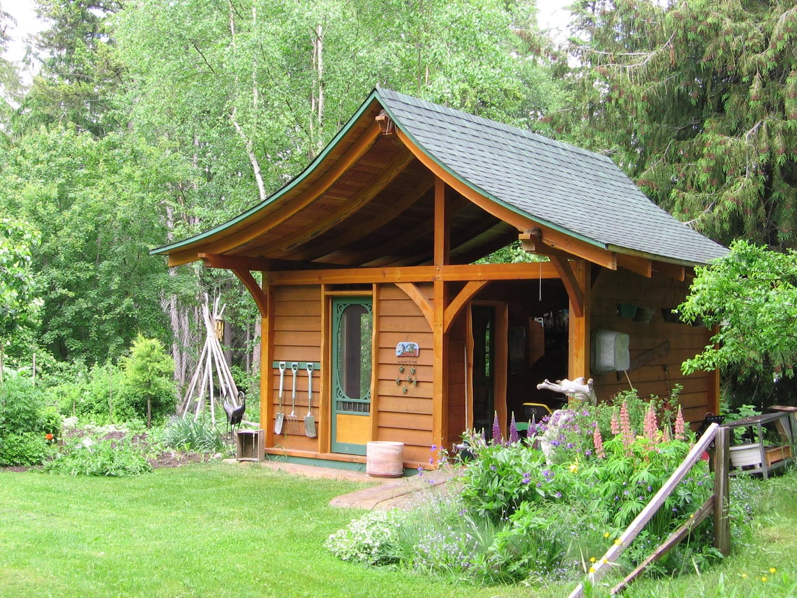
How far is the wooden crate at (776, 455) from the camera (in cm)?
910.9
